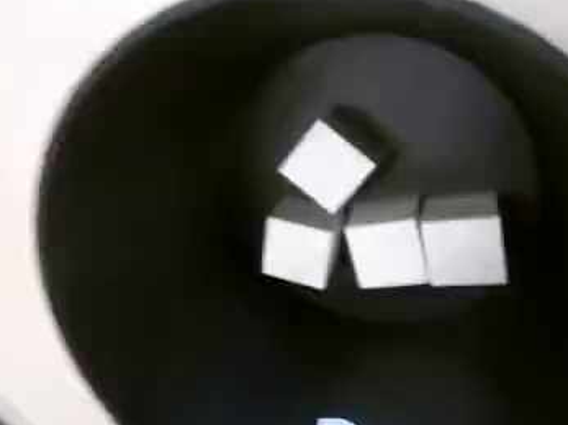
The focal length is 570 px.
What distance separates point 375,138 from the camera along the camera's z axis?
0.696 feet

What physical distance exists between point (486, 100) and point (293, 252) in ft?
0.265

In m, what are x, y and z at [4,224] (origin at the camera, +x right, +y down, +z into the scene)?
(-0.142, 0.006, 0.271)

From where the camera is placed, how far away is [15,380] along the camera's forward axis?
304mm

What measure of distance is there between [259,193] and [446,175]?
6.8 centimetres

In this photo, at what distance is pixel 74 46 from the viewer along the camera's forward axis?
0.233 meters

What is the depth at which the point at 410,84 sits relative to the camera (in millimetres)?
206

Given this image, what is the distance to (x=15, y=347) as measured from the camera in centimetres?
29.6

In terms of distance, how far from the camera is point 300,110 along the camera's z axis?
0.715ft

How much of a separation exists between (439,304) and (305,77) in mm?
99

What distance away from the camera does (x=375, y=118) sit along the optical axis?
0.696ft

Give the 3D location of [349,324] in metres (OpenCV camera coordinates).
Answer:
(0.026, 0.045, 0.234)

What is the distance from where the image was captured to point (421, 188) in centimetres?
21.7

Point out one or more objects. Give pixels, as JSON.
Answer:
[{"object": "black pot", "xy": [141, 293]}]
